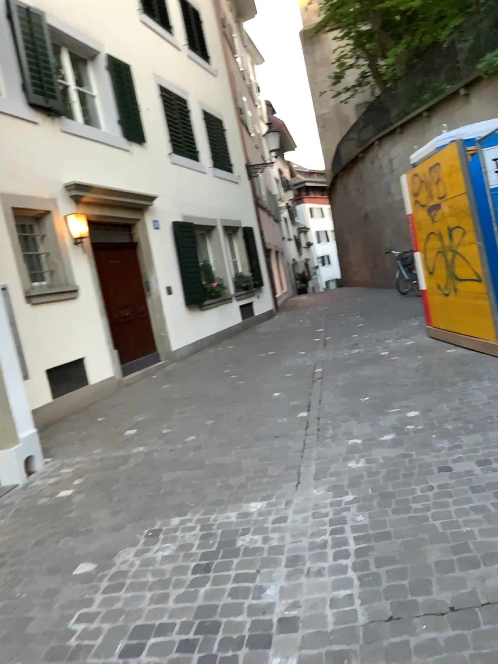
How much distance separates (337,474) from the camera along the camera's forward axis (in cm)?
342

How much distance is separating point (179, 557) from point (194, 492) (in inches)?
31.7

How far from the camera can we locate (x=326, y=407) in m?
4.99

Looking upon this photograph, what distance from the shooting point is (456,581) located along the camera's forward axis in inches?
84.1

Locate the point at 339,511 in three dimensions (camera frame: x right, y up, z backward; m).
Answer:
(0.49, -0.98, -2.93)

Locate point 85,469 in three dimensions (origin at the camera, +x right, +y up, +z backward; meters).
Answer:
(-1.29, -1.15, -4.40)

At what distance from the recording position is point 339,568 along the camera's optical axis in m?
2.41

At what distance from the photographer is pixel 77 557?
297 cm

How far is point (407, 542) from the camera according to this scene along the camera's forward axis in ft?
8.13

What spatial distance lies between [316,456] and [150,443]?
65.2 inches

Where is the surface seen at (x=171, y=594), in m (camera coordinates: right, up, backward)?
(-0.34, -1.20, -2.47)

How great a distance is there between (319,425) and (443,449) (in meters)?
1.27

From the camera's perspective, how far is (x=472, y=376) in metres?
4.92

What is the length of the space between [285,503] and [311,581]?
2.66 ft

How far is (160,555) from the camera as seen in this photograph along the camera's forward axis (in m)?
2.84

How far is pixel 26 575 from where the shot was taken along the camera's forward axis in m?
2.88
